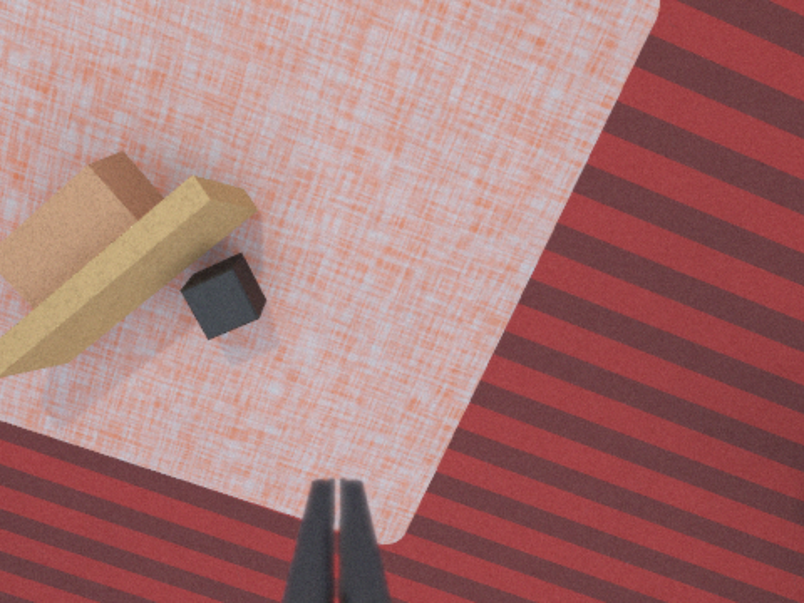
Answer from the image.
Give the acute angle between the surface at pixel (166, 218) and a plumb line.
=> about 69 deg
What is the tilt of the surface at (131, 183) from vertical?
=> about 0 deg
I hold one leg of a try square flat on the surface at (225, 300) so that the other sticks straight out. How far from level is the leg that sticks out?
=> about 90 deg
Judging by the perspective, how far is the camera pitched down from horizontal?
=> about 70 deg
